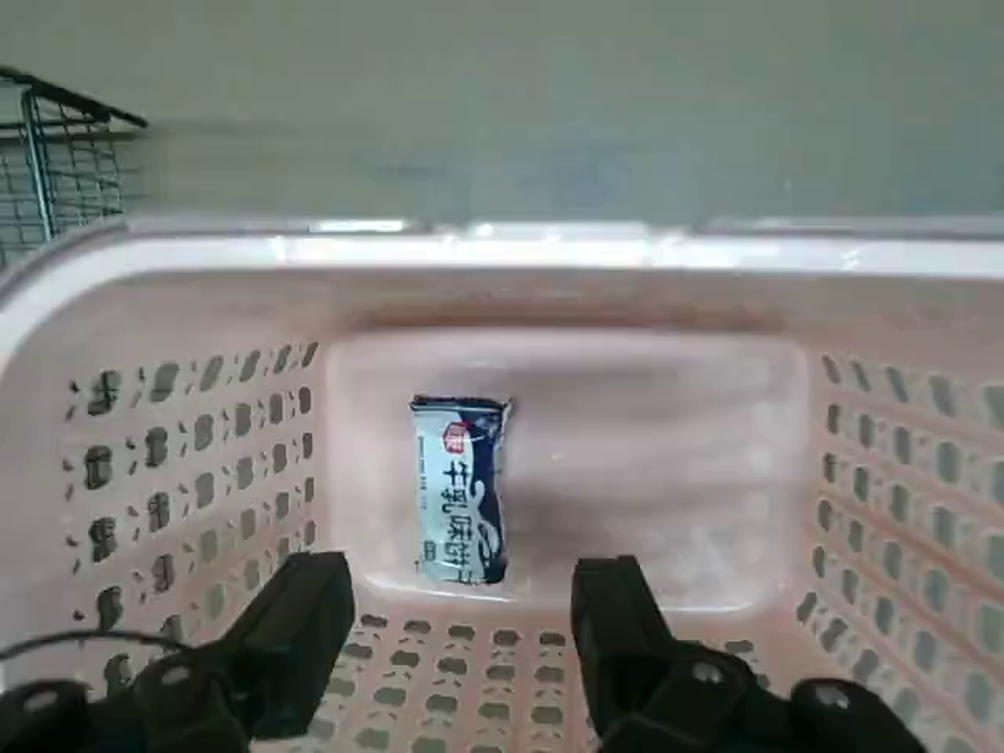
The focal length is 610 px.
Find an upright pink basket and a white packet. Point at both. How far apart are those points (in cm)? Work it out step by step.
Upright pink basket: pixel (658, 472), depth ~ 29.6 cm
White packet: pixel (463, 491), depth ~ 28.3 cm
Difference in the image plane ~ 9.4 cm
Depth difference = 29.6 - 28.3 = 1.3 cm
Straight-line distance = sqrt(difference in the image plane**2 + depth difference**2) = sqrt(9.4**2 + 1.3**2) = 9.5 cm
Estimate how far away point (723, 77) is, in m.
0.273
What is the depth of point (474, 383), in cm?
29.8
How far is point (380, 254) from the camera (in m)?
0.132
